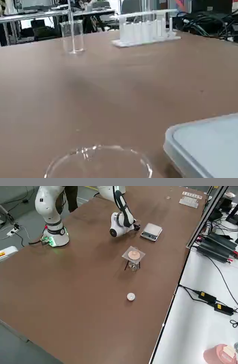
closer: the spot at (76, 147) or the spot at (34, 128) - The spot at (76, 147).
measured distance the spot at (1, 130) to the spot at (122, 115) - 0.173 m.
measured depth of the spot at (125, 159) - 0.177 m.
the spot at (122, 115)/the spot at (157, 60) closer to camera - The spot at (122, 115).
